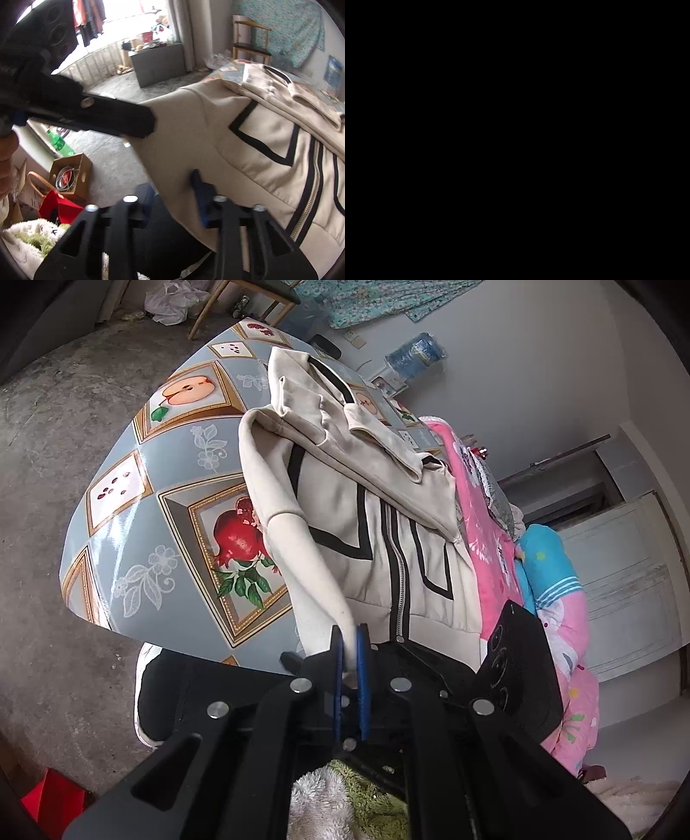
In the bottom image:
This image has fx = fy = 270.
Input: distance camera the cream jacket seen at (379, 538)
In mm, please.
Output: Approximately 340 millimetres.
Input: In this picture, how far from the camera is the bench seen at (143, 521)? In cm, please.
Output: I'd say 15.4 centimetres.
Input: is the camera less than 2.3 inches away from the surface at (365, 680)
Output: nope
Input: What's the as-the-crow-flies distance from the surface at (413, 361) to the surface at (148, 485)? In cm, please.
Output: Around 193.9 centimetres.
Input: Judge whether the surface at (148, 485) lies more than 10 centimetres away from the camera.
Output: yep
